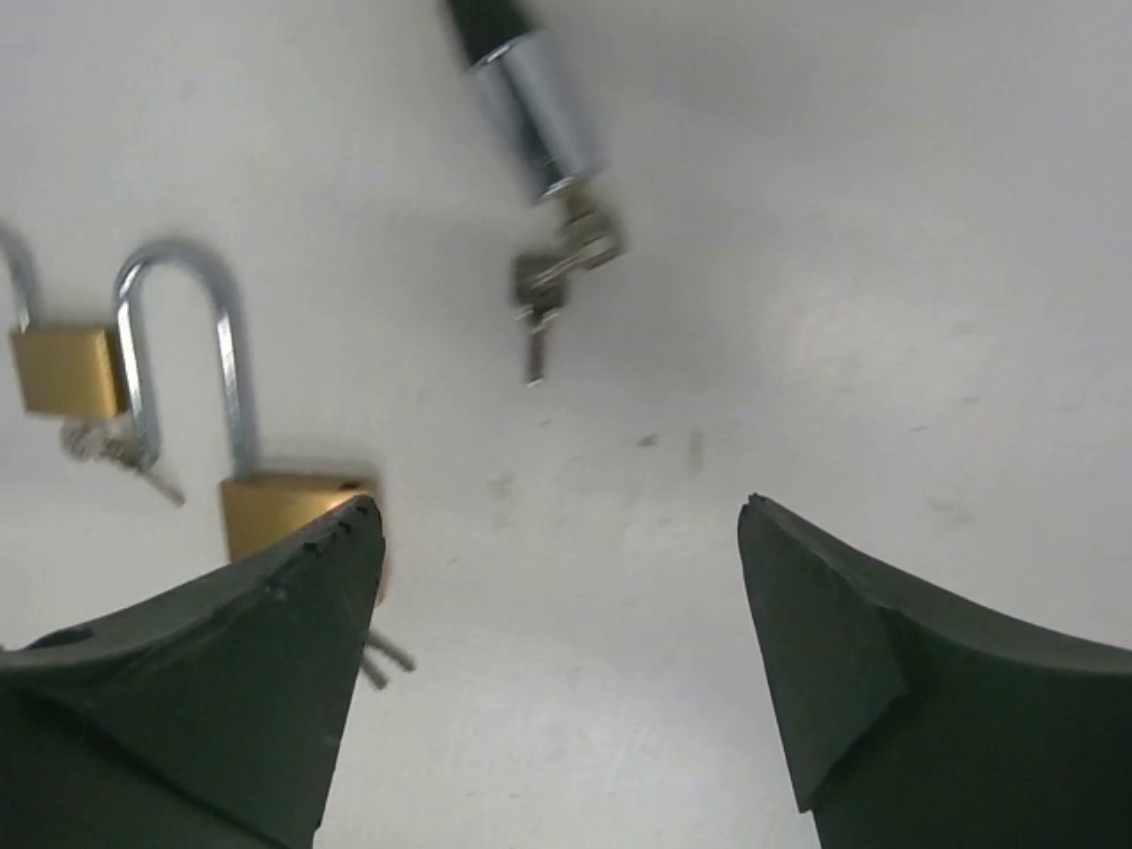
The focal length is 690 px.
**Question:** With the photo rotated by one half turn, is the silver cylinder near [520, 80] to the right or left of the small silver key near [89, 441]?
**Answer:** Left

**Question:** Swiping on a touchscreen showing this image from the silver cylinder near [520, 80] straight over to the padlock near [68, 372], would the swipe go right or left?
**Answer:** Left

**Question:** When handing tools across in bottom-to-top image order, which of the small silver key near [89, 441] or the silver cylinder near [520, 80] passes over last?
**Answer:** The silver cylinder

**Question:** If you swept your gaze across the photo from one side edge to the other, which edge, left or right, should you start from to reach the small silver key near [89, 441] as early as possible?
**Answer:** Left

